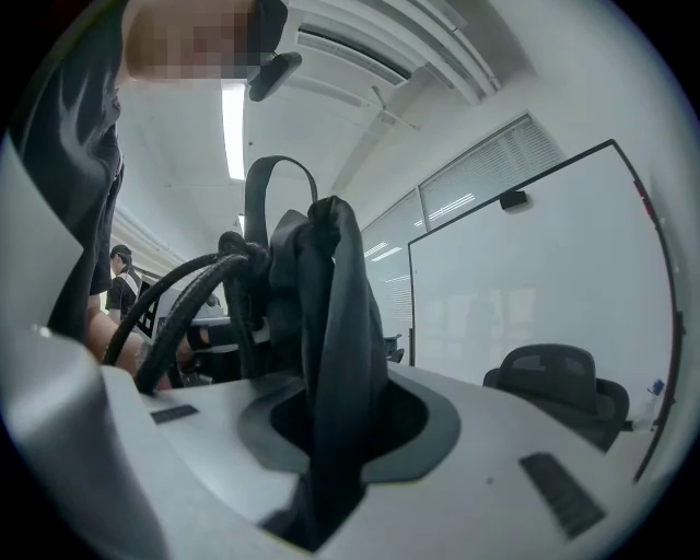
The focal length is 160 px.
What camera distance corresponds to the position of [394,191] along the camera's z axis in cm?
167.1

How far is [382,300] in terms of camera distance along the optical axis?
1.804m

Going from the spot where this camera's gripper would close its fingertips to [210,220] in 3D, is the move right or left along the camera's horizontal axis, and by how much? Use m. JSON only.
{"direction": "left", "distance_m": 3.301}

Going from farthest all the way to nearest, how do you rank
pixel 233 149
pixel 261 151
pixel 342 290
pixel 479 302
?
pixel 261 151 → pixel 233 149 → pixel 479 302 → pixel 342 290

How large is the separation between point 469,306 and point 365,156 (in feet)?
8.021

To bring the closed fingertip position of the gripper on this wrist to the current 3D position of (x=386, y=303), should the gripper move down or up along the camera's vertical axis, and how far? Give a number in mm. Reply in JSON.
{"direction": "down", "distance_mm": 210}

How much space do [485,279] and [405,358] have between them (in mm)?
1063

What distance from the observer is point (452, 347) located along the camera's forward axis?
73.8 centimetres

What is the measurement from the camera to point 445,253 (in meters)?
0.823

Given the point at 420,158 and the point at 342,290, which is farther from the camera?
the point at 420,158

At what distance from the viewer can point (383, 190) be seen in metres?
1.840

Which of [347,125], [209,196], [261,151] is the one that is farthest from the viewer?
[209,196]

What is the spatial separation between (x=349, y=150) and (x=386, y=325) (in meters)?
2.361

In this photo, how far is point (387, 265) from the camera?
5.770 ft

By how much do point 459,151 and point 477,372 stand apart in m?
1.468

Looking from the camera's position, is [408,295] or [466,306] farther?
[408,295]

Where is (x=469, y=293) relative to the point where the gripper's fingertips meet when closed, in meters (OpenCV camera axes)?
(0.558, 0.016, 0.575)

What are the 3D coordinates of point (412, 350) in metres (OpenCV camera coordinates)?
(0.391, 0.463, 0.987)

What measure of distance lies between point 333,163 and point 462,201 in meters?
2.001

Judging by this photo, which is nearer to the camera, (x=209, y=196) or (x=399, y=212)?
(x=399, y=212)

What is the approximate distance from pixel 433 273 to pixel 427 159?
3.783ft

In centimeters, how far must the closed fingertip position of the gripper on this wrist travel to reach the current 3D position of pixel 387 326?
169.3

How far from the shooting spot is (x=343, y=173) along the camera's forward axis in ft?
7.965

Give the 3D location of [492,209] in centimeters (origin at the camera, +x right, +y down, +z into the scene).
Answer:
(62.5, -31.1, 57.4)

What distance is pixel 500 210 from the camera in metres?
0.541

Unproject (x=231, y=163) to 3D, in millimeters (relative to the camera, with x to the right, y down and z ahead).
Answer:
(-1340, -1281, 1364)

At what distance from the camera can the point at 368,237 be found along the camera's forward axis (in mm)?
2152
